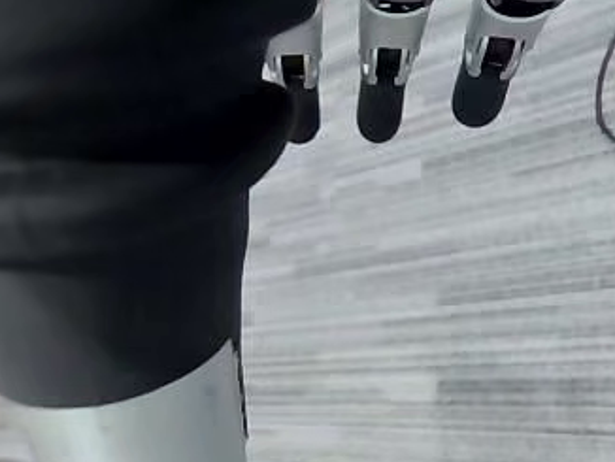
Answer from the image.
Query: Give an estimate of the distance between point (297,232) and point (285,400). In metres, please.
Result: 0.282 m.
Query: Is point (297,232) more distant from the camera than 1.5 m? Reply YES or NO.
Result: NO.
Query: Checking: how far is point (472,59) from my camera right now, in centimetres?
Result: 15.5 cm.
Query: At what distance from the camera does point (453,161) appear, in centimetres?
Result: 85.7 cm.
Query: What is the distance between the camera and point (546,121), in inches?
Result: 31.3 in.
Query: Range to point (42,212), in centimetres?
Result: 5.1 cm.
